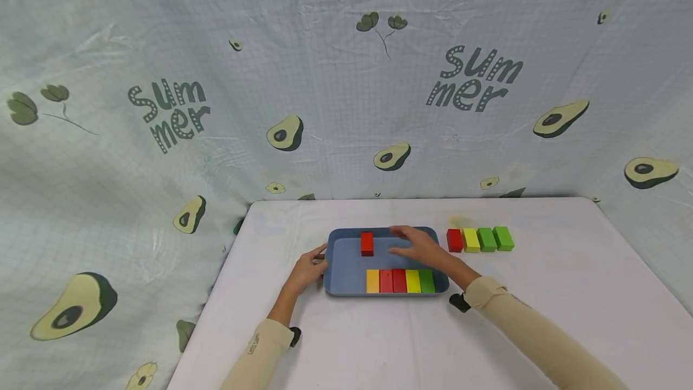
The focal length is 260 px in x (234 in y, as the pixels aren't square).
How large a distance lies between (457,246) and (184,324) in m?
0.636

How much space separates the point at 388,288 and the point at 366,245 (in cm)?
12.0

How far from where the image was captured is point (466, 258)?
2.079 feet

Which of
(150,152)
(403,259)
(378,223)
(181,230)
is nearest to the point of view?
(150,152)

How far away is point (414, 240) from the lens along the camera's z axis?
53.0cm

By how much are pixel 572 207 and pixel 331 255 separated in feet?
2.263

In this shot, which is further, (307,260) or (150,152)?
(307,260)

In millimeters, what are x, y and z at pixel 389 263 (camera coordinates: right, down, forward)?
(95, 179, 613)

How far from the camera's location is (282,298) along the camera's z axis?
0.472 metres

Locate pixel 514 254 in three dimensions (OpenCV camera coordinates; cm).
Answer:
(39.4, 15.6, 61.7)

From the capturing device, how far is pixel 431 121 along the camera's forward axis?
0.584 m

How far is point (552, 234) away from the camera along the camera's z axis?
0.653 metres

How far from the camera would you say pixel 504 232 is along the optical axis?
0.640 meters

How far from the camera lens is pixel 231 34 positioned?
44.2 cm

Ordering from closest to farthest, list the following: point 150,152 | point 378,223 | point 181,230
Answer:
point 150,152 < point 181,230 < point 378,223

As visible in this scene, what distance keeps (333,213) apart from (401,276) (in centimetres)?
28.4

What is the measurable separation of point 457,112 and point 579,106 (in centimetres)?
25.2

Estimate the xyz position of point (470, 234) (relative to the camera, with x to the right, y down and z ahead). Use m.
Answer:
(0.300, 0.107, 0.645)

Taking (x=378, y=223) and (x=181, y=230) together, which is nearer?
(x=181, y=230)

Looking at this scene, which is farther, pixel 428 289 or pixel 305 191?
pixel 305 191

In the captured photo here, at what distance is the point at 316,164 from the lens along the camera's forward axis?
68.4cm

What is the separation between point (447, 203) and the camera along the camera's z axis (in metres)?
0.770

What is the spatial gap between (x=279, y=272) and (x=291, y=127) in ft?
1.252
